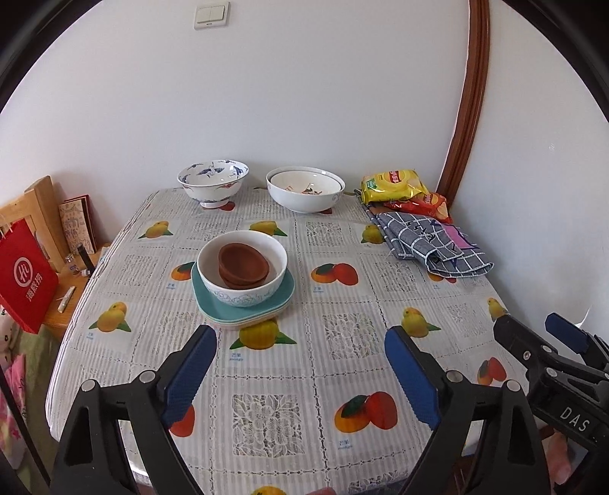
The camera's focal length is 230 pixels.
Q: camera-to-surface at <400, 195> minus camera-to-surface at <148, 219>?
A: Approximately 0.09 m
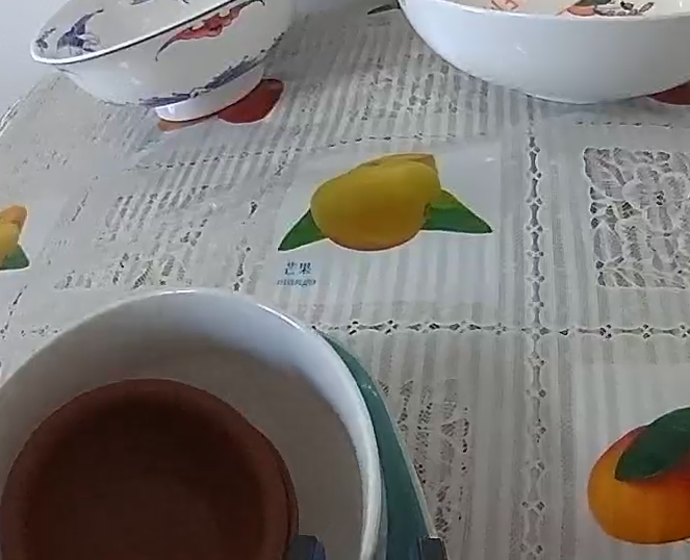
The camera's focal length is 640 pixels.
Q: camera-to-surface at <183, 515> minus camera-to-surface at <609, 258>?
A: Approximately -0.09 m
